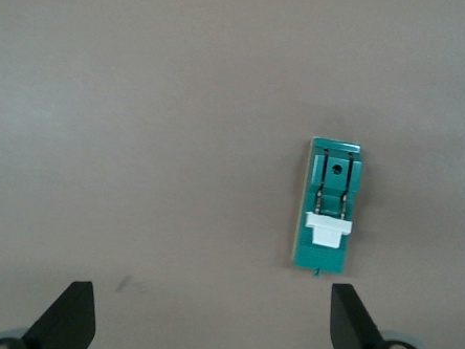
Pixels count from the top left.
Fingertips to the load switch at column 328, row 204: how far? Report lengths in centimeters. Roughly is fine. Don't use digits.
Twenty-one centimetres
